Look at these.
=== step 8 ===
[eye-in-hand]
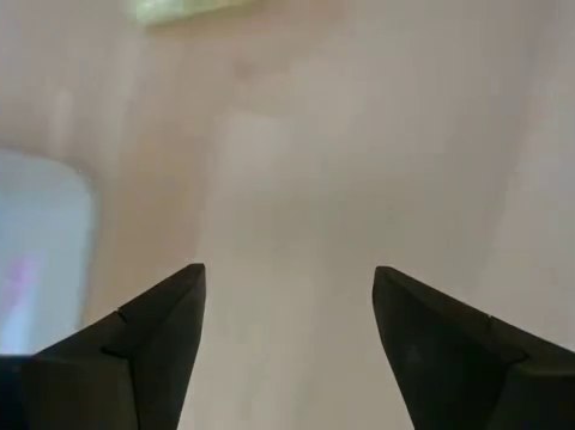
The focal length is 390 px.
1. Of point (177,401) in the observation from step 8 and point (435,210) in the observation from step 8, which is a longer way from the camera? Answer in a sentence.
For point (177,401) in the observation from step 8 versus point (435,210) in the observation from step 8, the deeper object is point (435,210) in the observation from step 8.
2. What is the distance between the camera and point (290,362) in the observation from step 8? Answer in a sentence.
In camera coordinates, point (290,362) in the observation from step 8 has a depth of 7.9 inches.
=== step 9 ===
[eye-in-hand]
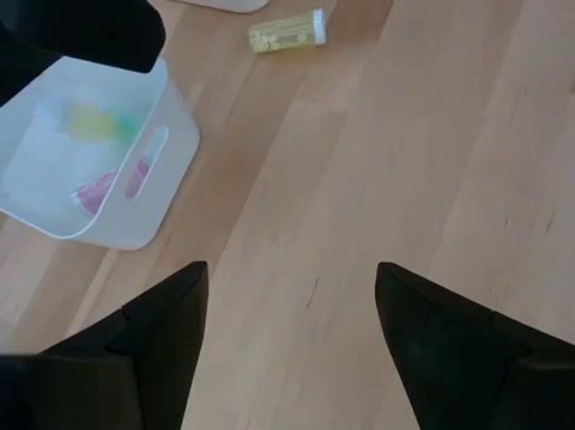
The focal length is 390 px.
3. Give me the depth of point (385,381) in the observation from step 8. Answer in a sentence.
The camera sees point (385,381) in the observation from step 8 at a depth of 7.9 inches.
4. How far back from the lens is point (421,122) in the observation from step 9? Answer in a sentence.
The range from the camera to point (421,122) in the observation from step 9 is 11.9 inches.
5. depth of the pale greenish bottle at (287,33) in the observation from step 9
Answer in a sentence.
The pale greenish bottle at (287,33) in the observation from step 9 has a depth from the camera of 13.0 inches.
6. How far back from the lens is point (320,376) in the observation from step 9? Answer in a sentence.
Relative to the camera, point (320,376) in the observation from step 9 sits at a depth of 10.2 inches.
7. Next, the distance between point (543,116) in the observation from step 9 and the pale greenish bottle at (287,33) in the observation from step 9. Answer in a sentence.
A straight line from point (543,116) in the observation from step 9 to the pale greenish bottle at (287,33) in the observation from step 9 would be 8.0 inches long.
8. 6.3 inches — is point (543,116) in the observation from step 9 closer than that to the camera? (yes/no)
No
